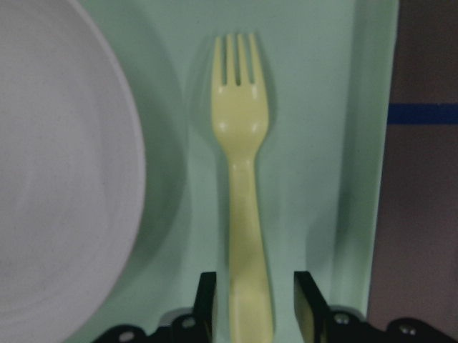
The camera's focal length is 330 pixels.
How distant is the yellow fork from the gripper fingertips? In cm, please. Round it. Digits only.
9
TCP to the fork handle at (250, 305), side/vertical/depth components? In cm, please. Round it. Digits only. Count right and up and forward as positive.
[0, -1, 1]
